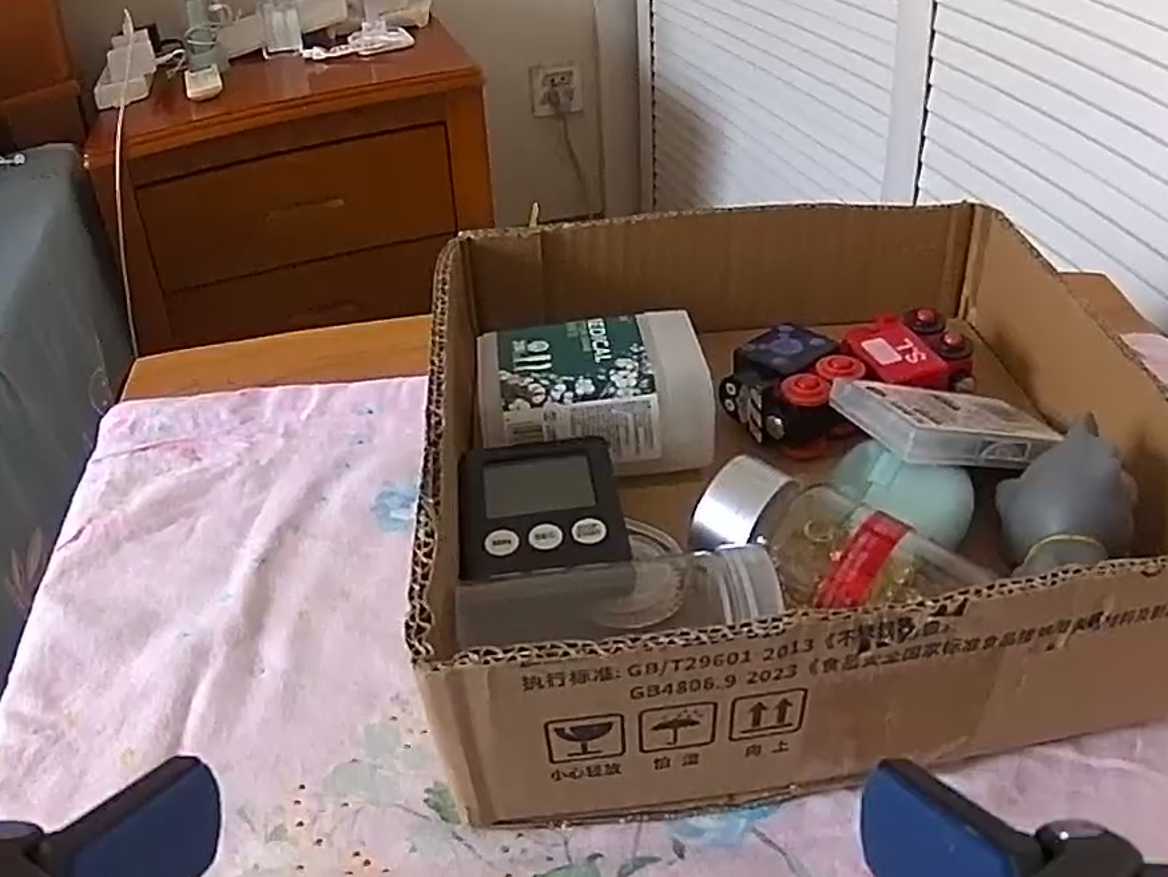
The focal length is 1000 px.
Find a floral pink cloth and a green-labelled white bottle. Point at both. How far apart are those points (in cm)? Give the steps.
Floral pink cloth: at (259, 571), depth ≈ 36.9 cm
Green-labelled white bottle: at (594, 391), depth ≈ 34.1 cm
Difference across the image ≈ 14.0 cm
Depth difference = 36.9 - 34.1 = 2.8 cm
Distance = sqrt(difference across the image^2 + depth difference^2) = sqrt(14.0^2 + 2.8^2) = 14.3 cm
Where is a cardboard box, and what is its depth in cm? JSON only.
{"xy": [834, 718], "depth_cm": 25.3}
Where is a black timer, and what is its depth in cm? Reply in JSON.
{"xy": [540, 511], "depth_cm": 31.9}
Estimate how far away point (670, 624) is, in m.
0.25
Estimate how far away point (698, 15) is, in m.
1.20
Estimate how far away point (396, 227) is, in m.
1.15
